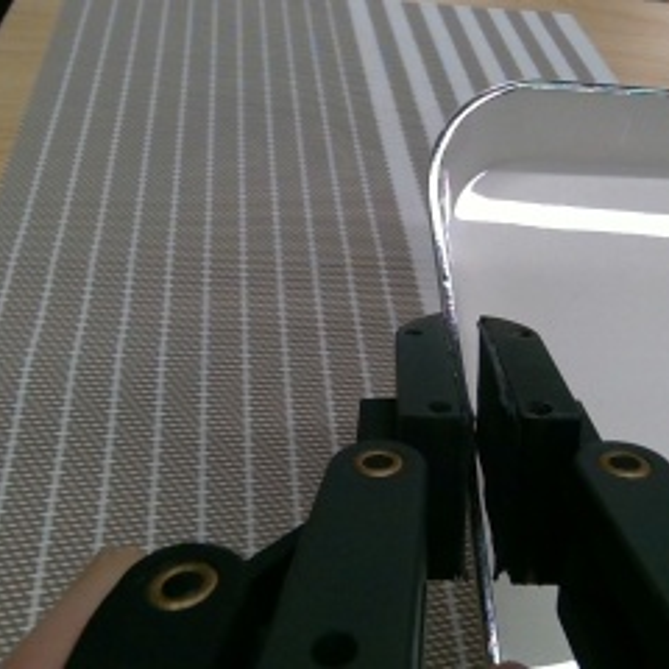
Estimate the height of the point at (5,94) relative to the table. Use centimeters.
0.0 cm
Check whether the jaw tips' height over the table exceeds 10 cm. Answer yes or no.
No
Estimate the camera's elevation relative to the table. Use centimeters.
16.9 cm
